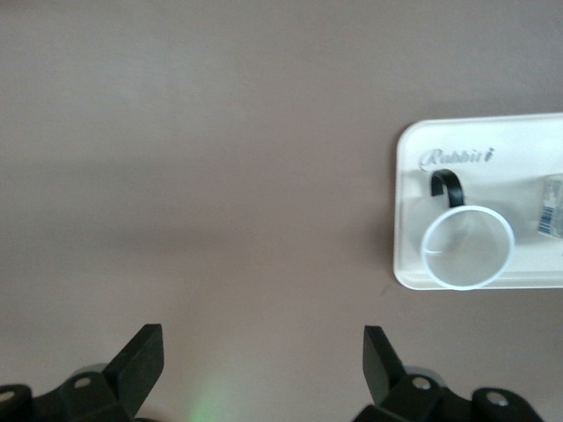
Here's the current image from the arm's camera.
1. Distance from the end of the fingers to the cup at (465,247), please. (in metres) Answer in JSON.
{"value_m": 0.359}
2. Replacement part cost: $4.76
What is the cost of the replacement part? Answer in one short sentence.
The replacement part costs $4.76.
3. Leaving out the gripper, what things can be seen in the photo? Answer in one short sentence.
There is a white tray with a white cup with a dark handle and a partly visible item with a barcode-like label on it, all on a plain grey-brown surface.
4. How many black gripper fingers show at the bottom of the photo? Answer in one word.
Two
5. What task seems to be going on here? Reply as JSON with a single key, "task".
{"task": "placing a cup on a tray or picking it up from the tray"}
